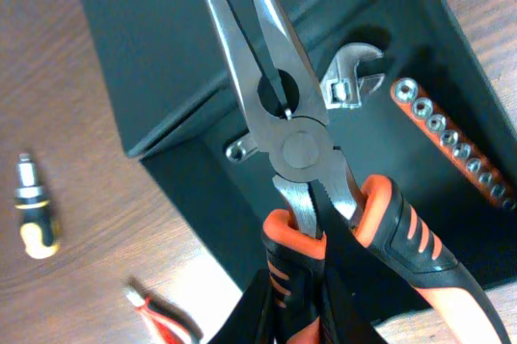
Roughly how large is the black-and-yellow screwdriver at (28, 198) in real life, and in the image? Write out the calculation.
Real size ≈ 10.6 cm
Edge pixels: (17, 163), (47, 256)
Apparent size = √((47 − 17)² + (256 − 163)²) = 98 px
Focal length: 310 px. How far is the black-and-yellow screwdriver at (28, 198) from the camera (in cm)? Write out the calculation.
Depth = focal length × real size ÷ apparent size = 310 × 10.6 ÷ 98 = 33.5 cm
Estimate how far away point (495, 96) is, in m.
0.145
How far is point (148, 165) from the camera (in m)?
0.207
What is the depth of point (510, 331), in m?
0.272
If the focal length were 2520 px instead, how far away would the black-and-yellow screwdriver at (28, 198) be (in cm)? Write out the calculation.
Depth = focal length × real size ÷ apparent size = 2520 × 10.6 ÷ 98 = 272.6 cm
